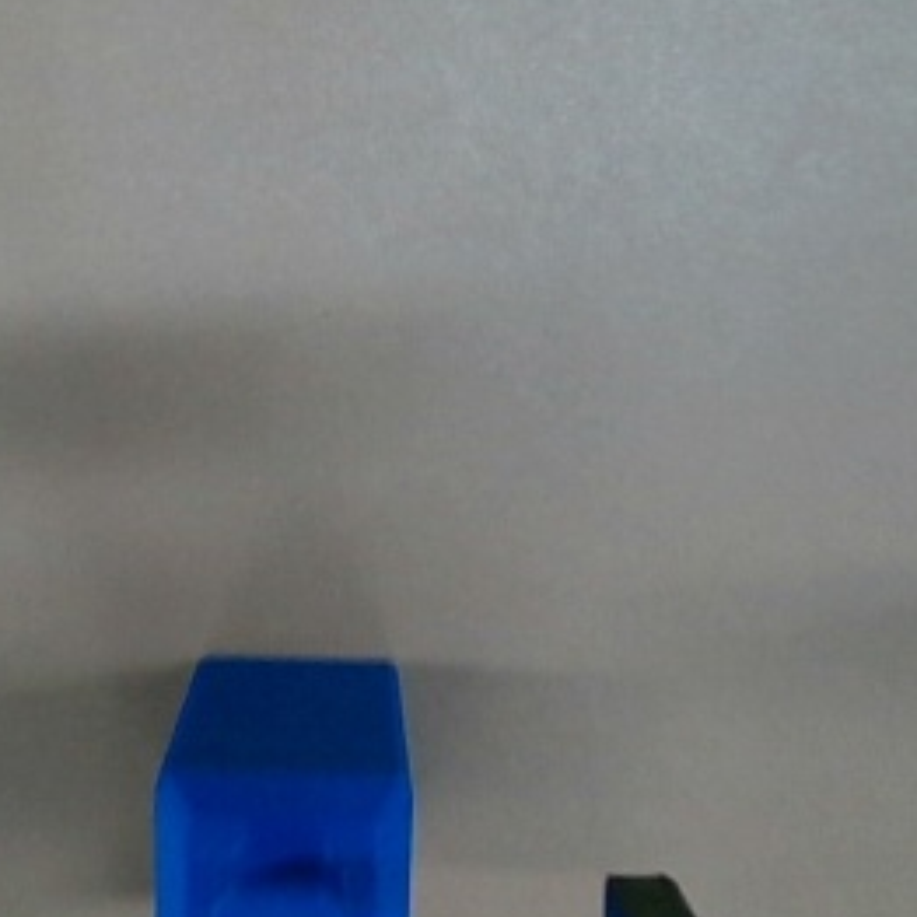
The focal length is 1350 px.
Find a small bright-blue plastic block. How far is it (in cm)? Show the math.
Pixel: (288, 838)
Edges: (155, 840), (411, 840)
Size in the image = 411 − 155 = 256 px
Real size ≈ 4.5 cm
Depth = focal length × real size ÷ size in the image = 1350 × 4.5 ÷ 256 = 23.7 cm
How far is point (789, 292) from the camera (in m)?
0.289
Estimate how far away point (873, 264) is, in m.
0.287
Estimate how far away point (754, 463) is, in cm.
29.4
